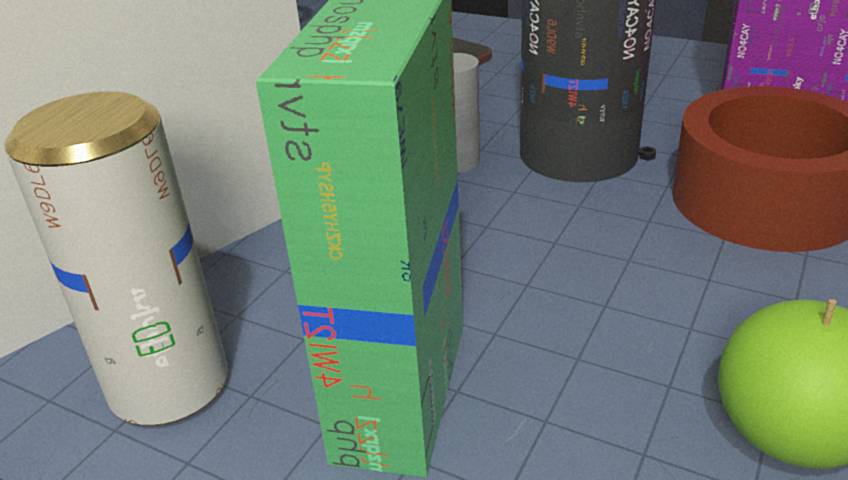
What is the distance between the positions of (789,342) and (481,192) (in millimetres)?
231

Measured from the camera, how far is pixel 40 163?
260 millimetres

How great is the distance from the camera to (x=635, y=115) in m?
0.47

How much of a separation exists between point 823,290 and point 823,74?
6.09 inches

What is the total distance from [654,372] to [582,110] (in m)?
0.17

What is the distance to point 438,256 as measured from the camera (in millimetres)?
297

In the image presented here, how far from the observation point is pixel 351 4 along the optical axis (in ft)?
0.88

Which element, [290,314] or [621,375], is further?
[290,314]

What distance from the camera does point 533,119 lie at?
47.7 centimetres

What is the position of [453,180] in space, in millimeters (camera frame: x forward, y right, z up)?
(319, 12, 24)

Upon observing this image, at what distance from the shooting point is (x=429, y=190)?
27.1 cm

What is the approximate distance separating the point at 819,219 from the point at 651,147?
4.95 inches

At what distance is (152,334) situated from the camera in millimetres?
306

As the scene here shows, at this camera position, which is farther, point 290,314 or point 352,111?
point 290,314

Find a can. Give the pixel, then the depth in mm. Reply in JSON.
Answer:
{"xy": [122, 251], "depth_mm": 283}

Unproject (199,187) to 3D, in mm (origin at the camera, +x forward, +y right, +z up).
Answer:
(419, -120, 28)

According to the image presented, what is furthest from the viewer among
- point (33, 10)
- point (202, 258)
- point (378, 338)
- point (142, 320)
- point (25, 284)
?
point (202, 258)

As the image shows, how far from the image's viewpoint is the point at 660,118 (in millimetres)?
545
